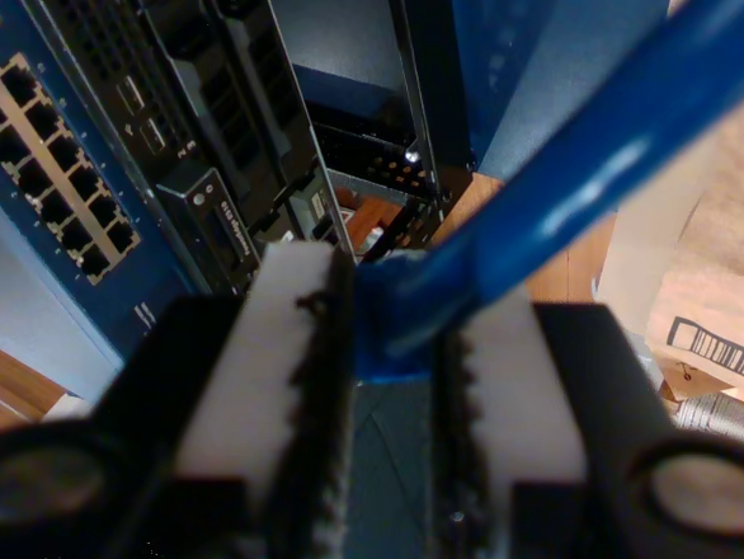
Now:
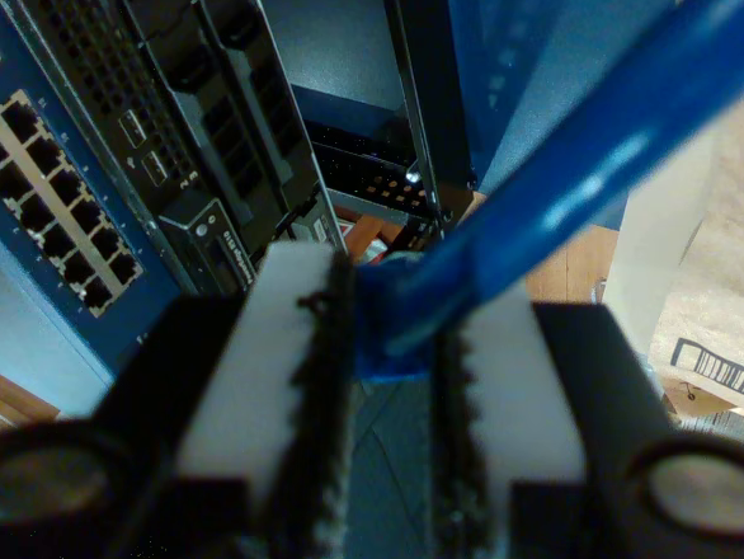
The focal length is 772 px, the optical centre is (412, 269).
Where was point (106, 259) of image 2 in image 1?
[103, 227]
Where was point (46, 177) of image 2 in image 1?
[44, 142]
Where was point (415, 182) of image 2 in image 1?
[414, 162]
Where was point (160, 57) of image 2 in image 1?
[159, 25]
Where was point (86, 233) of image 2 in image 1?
[84, 199]
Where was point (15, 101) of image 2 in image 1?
[14, 64]
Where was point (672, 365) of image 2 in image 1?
[668, 344]
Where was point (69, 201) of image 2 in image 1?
[67, 167]
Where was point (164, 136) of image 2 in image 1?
[162, 104]
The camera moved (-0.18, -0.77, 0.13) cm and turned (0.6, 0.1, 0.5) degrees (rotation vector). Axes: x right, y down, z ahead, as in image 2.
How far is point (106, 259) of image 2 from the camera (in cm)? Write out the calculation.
In image 1: (103, 227)
Lens distortion: small
Without the rotation = (103, 227) rotated by (-0.6, -0.1, -0.5) degrees = (101, 238)
Parallax in y = 238 − 259 = -21 px
Pixels from centre = 238 − 269 = -31 px
Depth = (focal length × move down − pixels from centre × move ahead) / parallax = (772 × (-0.77) − (-31) × 0.13) / (-21) = (-594.44 − (-4.03)) / (-21) = -590.41 / (-21) = 28.1 cm
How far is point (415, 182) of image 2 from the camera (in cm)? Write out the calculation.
In image 1: (414, 162)
Lens distortion: small
Without the rotation = (414, 162) rotated by (-0.6, -0.1, -0.5) degrees = (412, 170)
Parallax in y = 170 − 182 = -12 px
Pixels from centre = 170 − 269 = -99 px
Depth = (focal length × move down − pixels from centre × move ahead) / parallax = (772 × (-0.77) − (-99) × 0.13) / (-12) = (-594.44 − (-12.87)) / (-12) = -581.57 / (-12) = 48.5 cm
